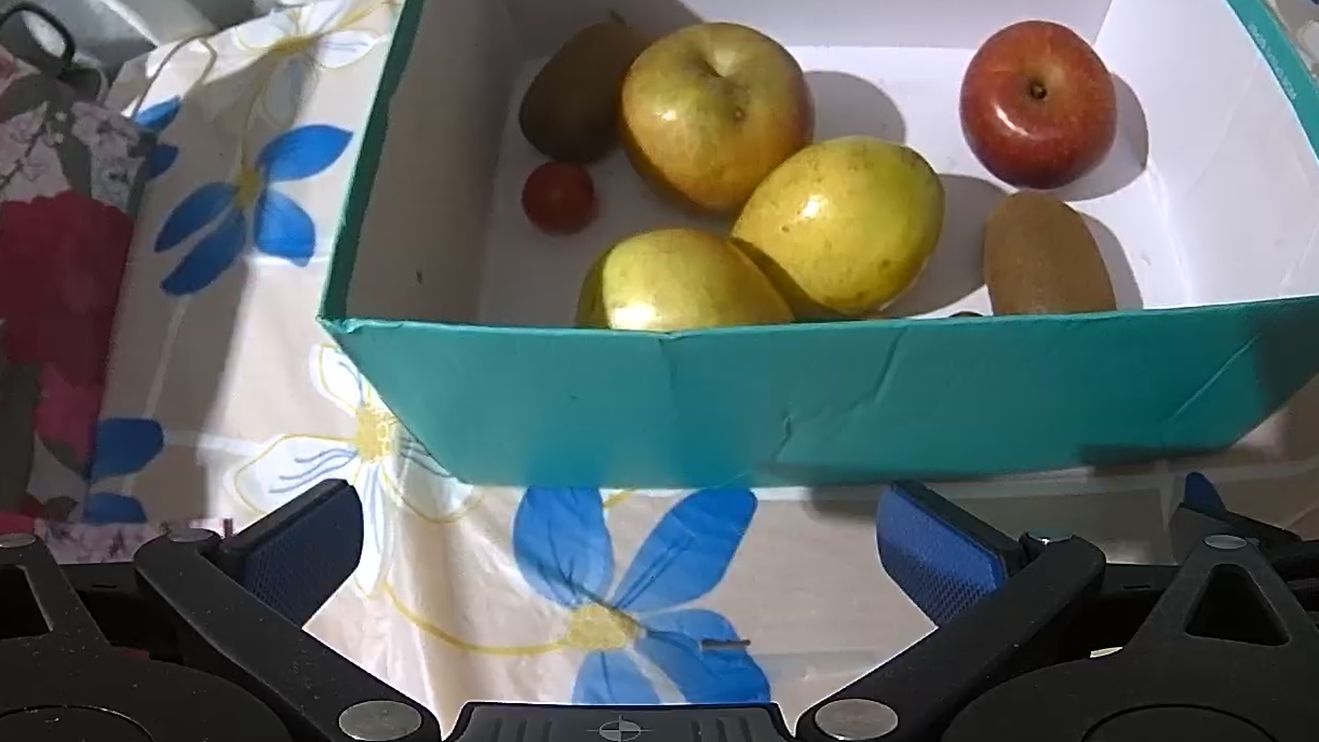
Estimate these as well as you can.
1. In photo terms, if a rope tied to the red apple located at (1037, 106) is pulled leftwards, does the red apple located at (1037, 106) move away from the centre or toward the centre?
toward the centre
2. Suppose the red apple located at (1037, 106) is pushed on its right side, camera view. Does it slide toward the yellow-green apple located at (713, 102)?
yes
